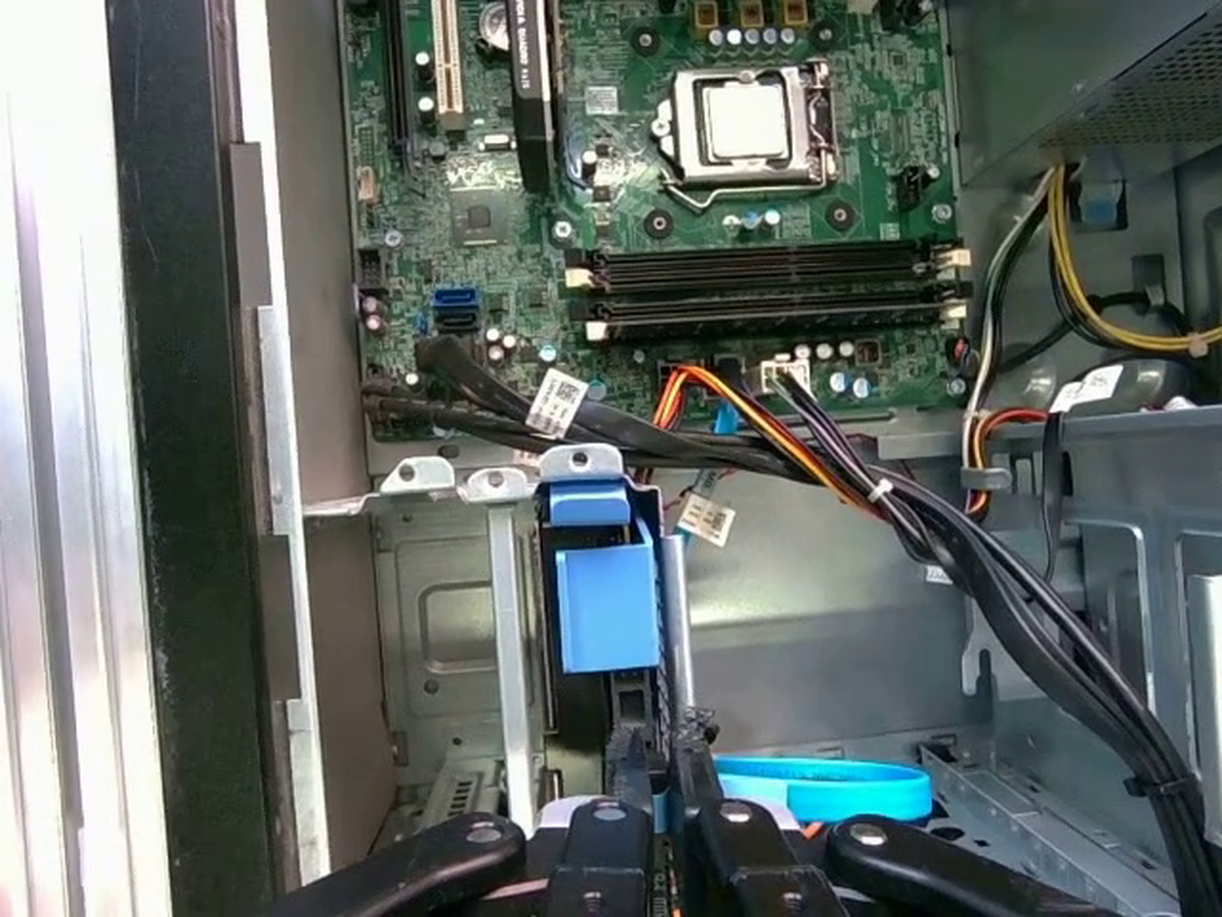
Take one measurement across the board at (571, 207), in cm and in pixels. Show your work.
Physical size ≈ 24.3 cm
Endpoints: (353, 209), (953, 204)
Apparent size = √((953 − 353)² + (209 − 204)²) = 600 px
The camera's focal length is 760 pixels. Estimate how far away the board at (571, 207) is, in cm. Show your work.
Depth = focal length × physical size / apparent size = 760 × 24.3 / 600 = 30.8 cm
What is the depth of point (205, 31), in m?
0.138
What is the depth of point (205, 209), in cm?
13.8
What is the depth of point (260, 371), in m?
0.145
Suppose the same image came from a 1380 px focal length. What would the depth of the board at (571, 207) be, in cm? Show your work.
Depth = focal length × physical size / apparent size = 1380 × 24.3 / 600 = 55.9 cm
